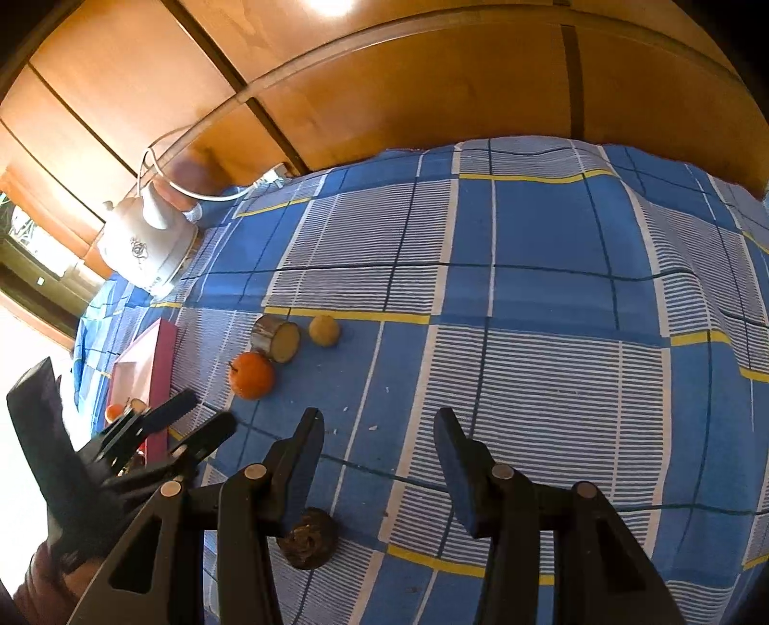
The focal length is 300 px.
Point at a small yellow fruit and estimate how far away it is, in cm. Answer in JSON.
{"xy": [324, 328], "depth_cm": 22.0}
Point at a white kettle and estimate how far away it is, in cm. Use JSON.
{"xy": [148, 239], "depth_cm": 33.3}
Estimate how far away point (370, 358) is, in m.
0.213
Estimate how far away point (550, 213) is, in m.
0.201
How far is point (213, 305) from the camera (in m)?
0.316
